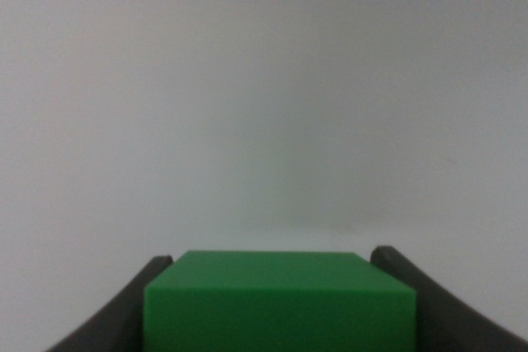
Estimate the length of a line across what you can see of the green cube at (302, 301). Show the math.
Real size ≈ 5.4 cm
Edge pixels: (145, 301), (415, 301)
Size in pixels = 415 - 145 = 270 px
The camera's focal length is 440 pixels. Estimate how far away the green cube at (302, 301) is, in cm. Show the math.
Distance = focal length * real size / size in pixels = 440 * 5.4 / 270 = 8.8 cm
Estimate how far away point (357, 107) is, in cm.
17.9
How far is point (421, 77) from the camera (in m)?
0.180
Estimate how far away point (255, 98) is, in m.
0.177
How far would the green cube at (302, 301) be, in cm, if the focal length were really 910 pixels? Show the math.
Distance = focal length * real size / size in pixels = 910 * 5.4 / 270 = 18.2 cm
